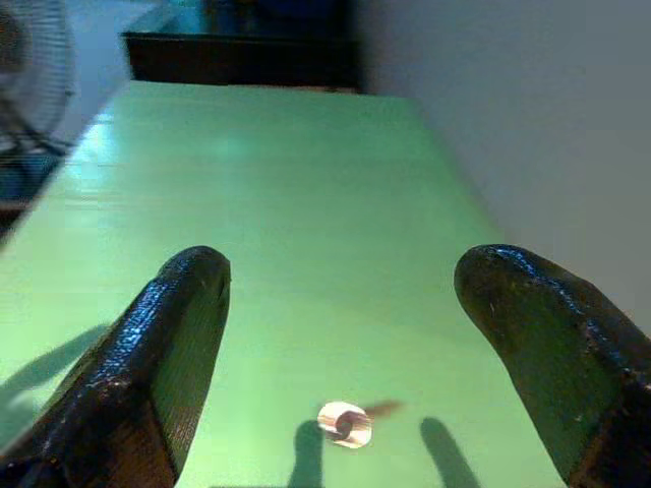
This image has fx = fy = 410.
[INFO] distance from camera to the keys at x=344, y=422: 242 millimeters.
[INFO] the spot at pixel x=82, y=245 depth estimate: 367 millimeters.
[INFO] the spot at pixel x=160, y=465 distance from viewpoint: 65 millimeters.
